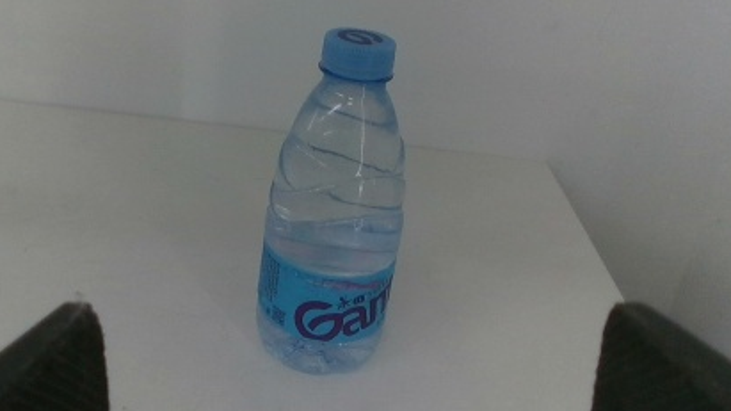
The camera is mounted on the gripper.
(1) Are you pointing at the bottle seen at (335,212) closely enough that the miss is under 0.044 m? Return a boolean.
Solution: false
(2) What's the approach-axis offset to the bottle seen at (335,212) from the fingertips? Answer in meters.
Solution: 0.223 m or so.
